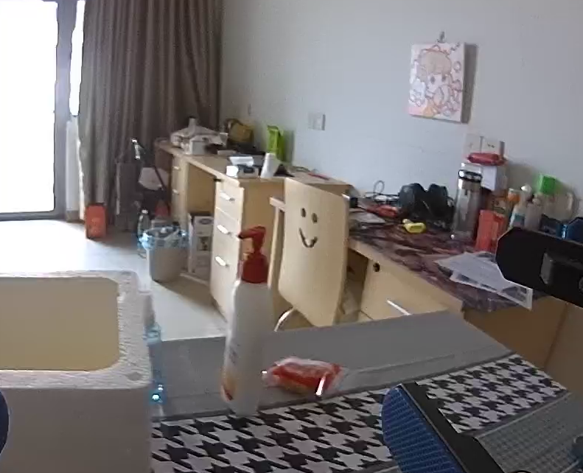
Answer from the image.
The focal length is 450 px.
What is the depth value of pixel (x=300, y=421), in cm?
45.7 cm

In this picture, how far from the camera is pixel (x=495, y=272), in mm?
1075 mm

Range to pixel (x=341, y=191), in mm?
2096 mm

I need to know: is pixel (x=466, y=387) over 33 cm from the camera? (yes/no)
yes

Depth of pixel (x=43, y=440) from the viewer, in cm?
21.3 cm

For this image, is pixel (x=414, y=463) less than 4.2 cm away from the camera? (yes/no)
no

